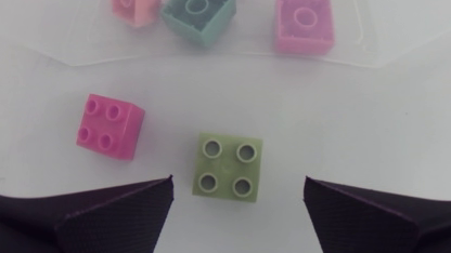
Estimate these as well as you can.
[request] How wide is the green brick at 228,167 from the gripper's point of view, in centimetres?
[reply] 3.0 cm
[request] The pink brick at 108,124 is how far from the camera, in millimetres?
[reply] 119 mm
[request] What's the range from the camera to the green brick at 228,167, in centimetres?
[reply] 11.4 cm
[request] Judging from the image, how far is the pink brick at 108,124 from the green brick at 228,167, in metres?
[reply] 0.068 m
